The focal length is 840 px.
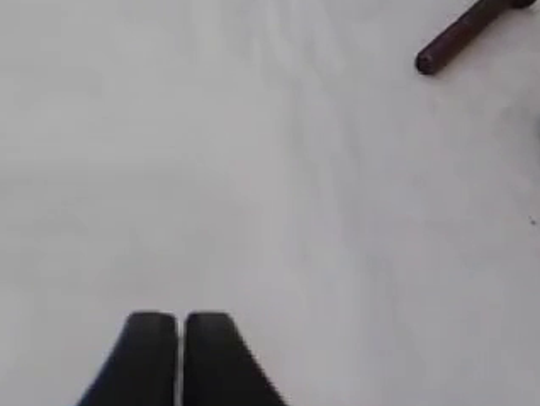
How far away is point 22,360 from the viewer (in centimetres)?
20.2

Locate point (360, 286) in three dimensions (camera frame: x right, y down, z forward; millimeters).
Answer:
(25, 23, 244)

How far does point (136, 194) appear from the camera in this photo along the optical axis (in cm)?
24.1

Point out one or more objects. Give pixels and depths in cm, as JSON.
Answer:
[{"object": "bolt", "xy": [476, 17], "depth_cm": 32.3}]

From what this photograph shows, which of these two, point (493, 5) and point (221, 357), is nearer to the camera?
point (221, 357)

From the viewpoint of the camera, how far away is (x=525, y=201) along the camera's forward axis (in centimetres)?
28.3

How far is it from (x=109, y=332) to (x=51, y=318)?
0.015m

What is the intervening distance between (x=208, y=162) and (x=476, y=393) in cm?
9.8

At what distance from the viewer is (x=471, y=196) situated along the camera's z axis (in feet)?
0.911

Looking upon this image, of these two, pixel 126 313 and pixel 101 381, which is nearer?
pixel 101 381

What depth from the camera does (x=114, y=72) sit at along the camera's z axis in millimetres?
266

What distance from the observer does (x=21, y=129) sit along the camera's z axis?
0.795 feet

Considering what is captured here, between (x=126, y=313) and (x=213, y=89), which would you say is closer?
(x=126, y=313)

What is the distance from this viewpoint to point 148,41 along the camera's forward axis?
0.279 m

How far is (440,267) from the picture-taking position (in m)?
0.257

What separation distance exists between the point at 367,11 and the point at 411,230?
3.93 inches

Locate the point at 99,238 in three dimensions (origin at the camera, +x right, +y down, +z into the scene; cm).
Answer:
(-4.7, 1.0, 22.9)

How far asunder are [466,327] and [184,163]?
92mm
